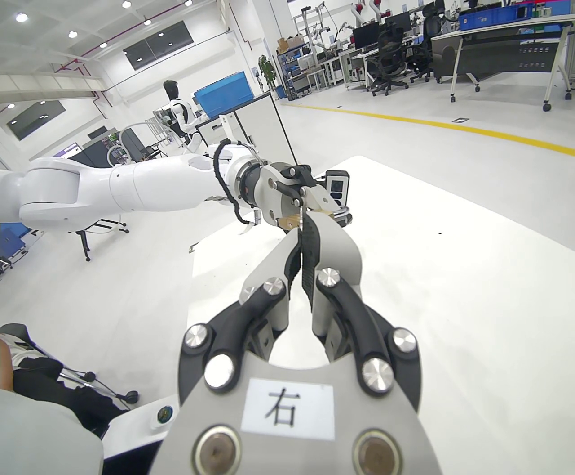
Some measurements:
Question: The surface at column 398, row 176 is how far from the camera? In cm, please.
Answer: It's about 51.5 cm away.

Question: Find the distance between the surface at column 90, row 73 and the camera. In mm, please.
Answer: I'd estimate 5143 mm.

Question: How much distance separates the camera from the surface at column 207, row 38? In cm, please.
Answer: Depth: 553.9 cm.

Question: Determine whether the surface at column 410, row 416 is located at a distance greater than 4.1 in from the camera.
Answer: No

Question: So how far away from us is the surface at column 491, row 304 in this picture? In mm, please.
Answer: Roughly 247 mm.

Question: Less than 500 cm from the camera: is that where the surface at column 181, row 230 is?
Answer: Yes

